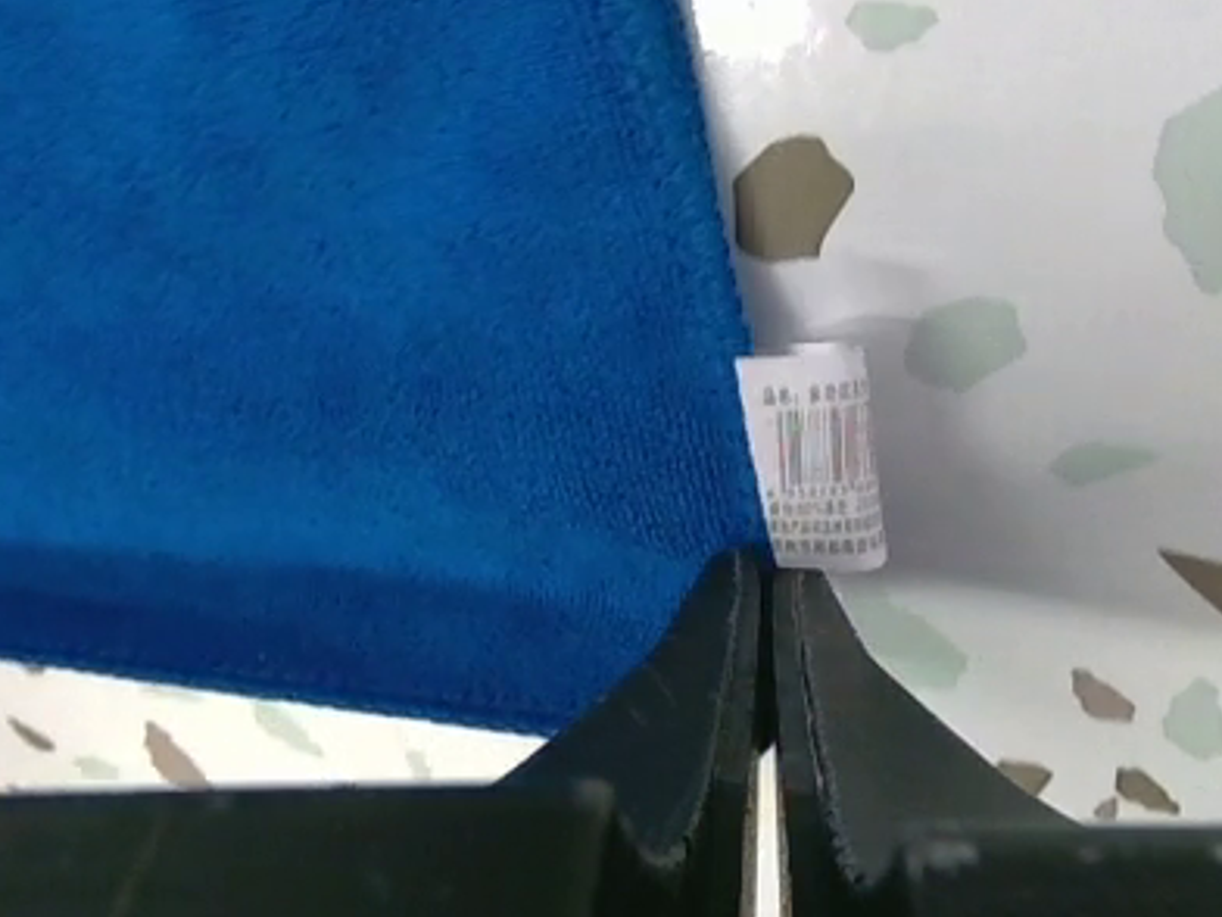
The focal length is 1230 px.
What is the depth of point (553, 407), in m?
0.151
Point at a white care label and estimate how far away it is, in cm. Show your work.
Pixel: (805, 400)
Edges: (754, 469), (871, 452)
Span in the image = √((871 − 754)² + (469 − 452)²) = 118 px
True span ≈ 1.4 cm
Depth = focal length × true span ÷ span in the image = 1230 × 1.4 ÷ 118 = 14.6 cm
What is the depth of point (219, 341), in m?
0.162
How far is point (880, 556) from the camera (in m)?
0.148
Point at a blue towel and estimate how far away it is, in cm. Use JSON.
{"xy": [250, 310], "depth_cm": 15.7}
